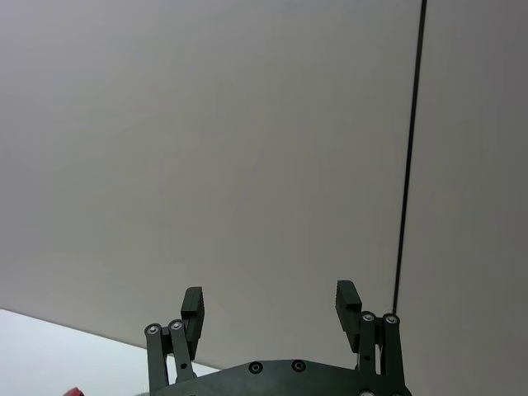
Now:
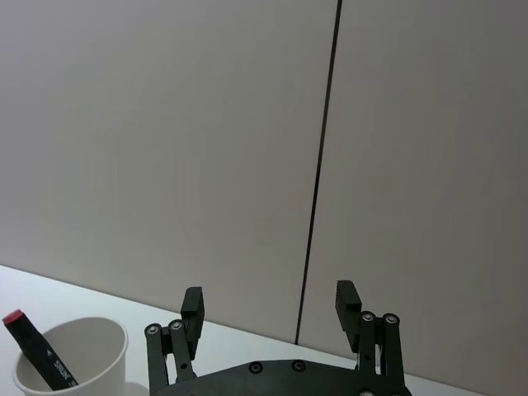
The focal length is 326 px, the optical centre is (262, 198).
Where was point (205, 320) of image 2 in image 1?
hidden
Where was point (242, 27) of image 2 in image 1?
[311, 53]
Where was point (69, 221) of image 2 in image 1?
[119, 274]
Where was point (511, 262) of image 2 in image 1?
out of view
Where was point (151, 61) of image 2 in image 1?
[210, 98]
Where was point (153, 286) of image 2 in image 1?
[210, 345]
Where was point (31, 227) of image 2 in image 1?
[80, 281]
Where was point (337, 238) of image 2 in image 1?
[435, 286]
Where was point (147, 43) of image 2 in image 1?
[205, 80]
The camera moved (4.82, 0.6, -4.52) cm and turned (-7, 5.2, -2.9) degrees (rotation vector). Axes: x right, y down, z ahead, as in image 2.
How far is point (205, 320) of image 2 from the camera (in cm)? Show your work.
In image 1: hidden, so can't triangulate
Depth ≈ 49.5 cm
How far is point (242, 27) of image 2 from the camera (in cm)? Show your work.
In image 1: (311, 53)
Lens distortion: small
Without the rotation = (311, 53) rotated by (7, -5.2, 2.9) degrees = (292, 6)
Shift in x = 292 - 242 = 50 px
Pixels from centre = 292 - 262 = 30 px
Depth = (focal length × move right - pixels from centre × move ahead) / shift = (326 × 4.82 - 30 × (-4.52)) / 50 = (1571.32 - (-135.6)) / 50 = 1706.92 / 50 = 34.1 cm
